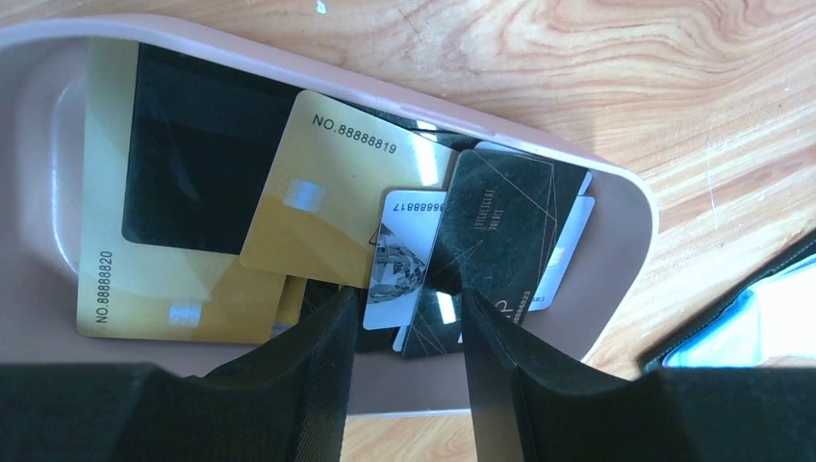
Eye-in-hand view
[request] what sideways move puts the gripper in line with the gold card at <349, 158>? Tell me briefly.
[reply] Estimate: 1.7 centimeters left.
[request] How far left or right of the fingertips is the black card at <514, 190>? Answer in a sentence.
[reply] It comes to 3.3 centimeters right.
[request] how much further forward from the jaw tips to the gold card at <349, 158>
Tell me briefly.
[reply] 0.7 centimeters.
[request] Am I, at my fingertips, closer than 7.2 centimeters to the white card at <412, 211>? Yes or no?
[reply] yes
